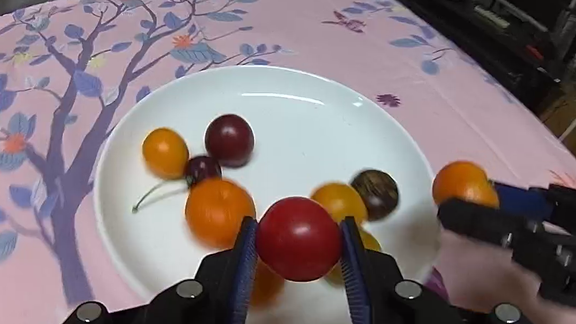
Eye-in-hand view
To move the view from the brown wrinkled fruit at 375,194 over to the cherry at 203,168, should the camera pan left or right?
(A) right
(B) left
B
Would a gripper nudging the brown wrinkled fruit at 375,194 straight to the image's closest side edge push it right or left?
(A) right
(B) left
A
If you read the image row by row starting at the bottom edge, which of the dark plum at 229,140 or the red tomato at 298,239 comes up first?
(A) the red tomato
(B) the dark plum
A
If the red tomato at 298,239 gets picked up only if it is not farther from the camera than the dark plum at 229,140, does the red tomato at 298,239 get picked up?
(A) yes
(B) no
A
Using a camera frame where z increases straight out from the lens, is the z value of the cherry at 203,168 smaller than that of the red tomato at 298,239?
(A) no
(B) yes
A
